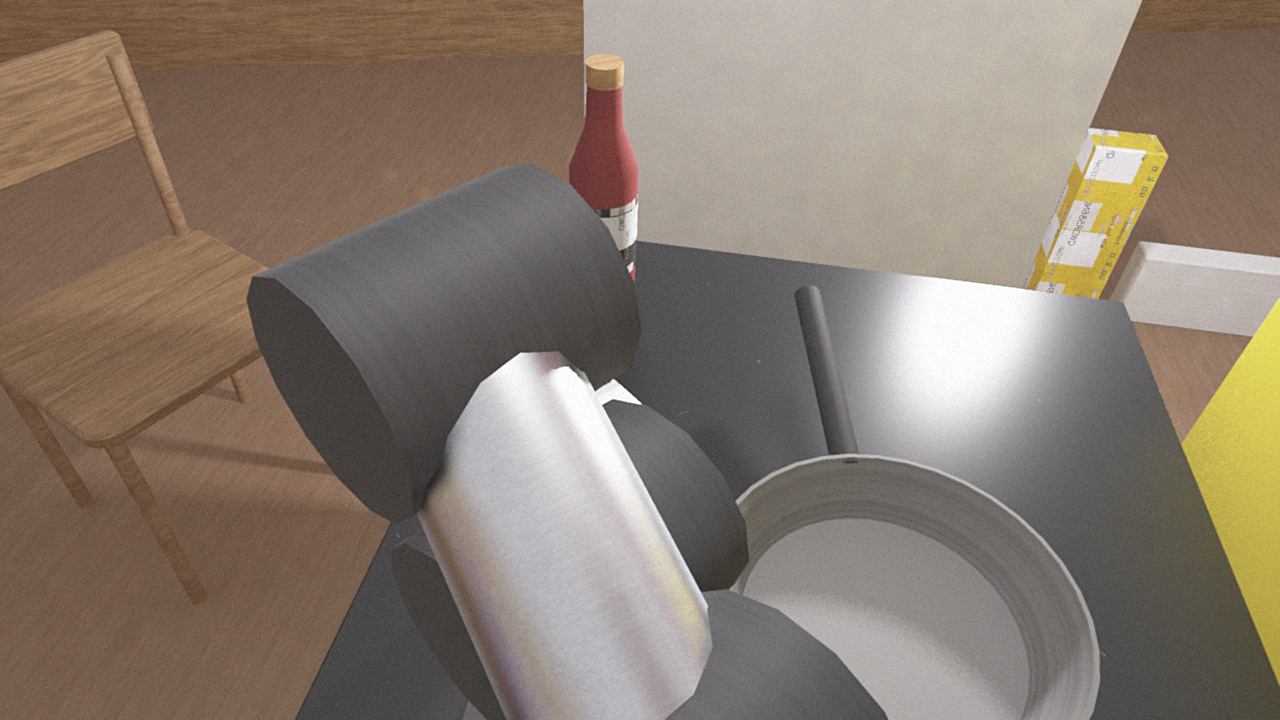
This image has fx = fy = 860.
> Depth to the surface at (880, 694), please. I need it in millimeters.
530
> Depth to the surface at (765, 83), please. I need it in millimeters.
1066
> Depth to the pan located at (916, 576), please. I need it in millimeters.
595
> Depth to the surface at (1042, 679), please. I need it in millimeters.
531
